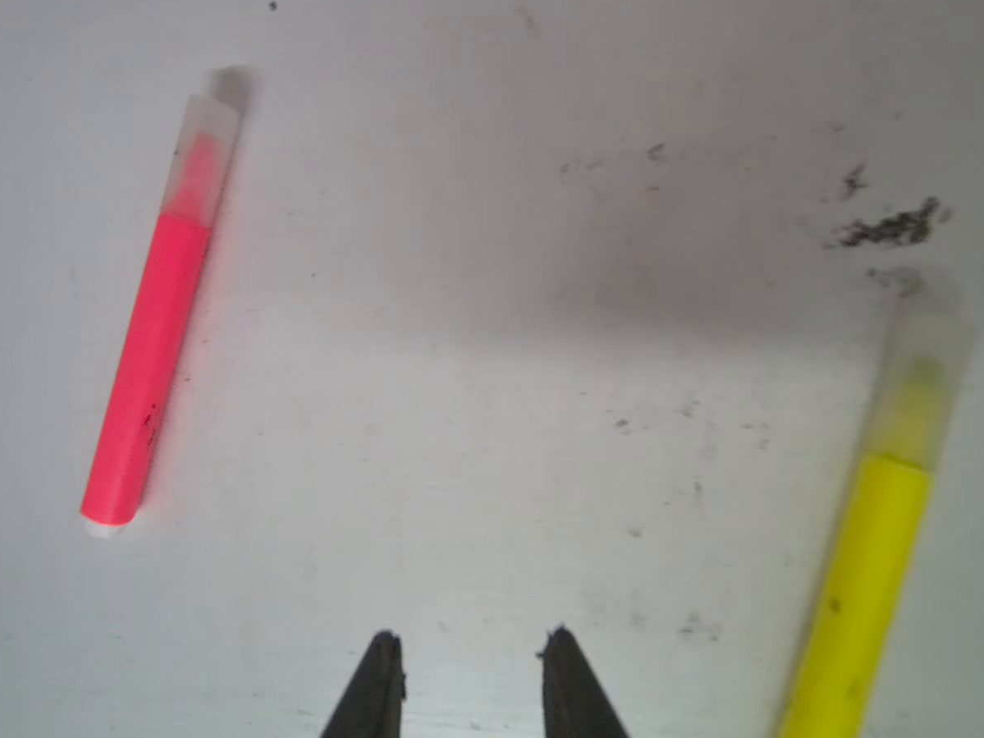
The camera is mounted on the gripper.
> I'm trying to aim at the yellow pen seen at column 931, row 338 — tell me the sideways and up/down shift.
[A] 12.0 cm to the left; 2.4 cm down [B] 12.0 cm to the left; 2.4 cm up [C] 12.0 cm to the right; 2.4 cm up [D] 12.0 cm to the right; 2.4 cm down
C
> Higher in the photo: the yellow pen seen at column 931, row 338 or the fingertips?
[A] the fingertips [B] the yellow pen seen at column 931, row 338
B
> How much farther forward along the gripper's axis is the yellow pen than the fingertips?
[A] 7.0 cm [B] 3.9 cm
A
